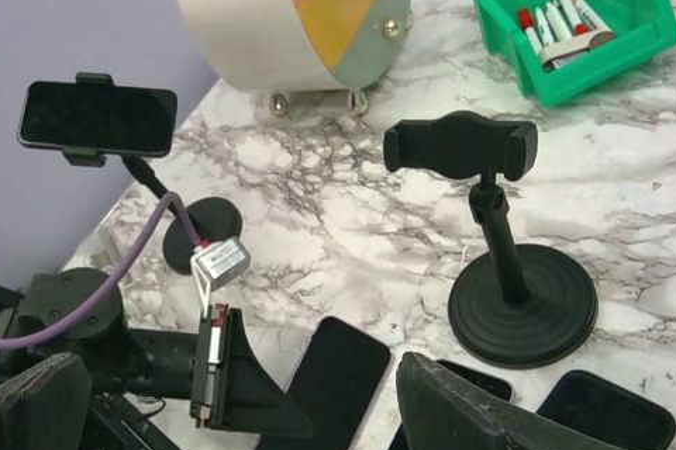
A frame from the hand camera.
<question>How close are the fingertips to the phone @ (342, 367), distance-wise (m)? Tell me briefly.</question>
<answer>Estimated at 0.364 metres.</answer>
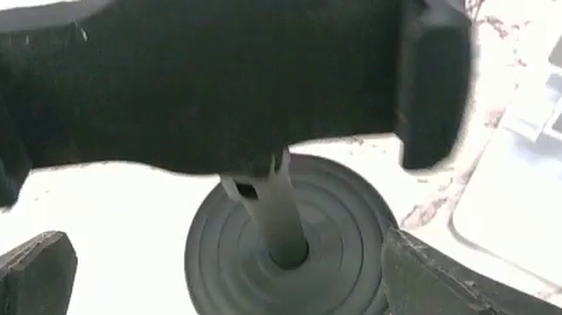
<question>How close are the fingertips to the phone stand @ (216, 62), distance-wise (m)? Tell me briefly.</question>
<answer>Estimated at 0.079 metres.</answer>
